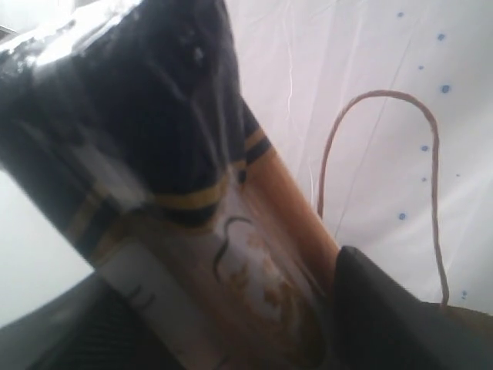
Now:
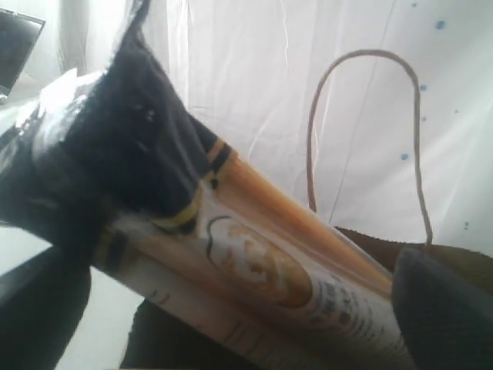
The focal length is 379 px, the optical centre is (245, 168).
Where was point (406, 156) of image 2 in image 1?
[404, 215]
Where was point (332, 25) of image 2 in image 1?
[338, 78]
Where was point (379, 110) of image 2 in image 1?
[379, 166]
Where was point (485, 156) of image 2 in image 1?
[486, 223]
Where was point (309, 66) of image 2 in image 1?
[311, 116]
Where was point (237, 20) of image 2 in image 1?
[244, 64]
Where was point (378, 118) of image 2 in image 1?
[377, 174]
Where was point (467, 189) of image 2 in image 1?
[465, 256]
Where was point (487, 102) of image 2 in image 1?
[490, 169]
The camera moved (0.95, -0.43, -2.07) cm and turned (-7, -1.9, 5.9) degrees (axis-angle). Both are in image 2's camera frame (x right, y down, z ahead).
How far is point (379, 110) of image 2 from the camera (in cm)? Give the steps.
Match in image 1: (379, 166)
Lens distortion: small
Without the rotation = (379, 166) rotated by (7, 1.9, -5.9) degrees = (391, 104)
Shift in x = 391 - 379 = 12 px
Pixels from centre = 391 - 245 = 146 px
Depth = (focal length × move right - pixels from centre × move ahead) / shift = (379 × 0.95 - 146 × (-2.07)) / 12 = (360.05 - (-302.22)) / 12 = 662.27 / 12 = 55.2 cm
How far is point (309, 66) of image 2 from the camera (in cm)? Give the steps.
Match in image 1: (311, 116)
Lens distortion: small
Without the rotation = (311, 116) rotated by (7, 1.9, -5.9) degrees = (318, 60)
Shift in x = 318 - 309 = 9 px, too small to triangulate
Estimated depth ≈ 59.0 cm
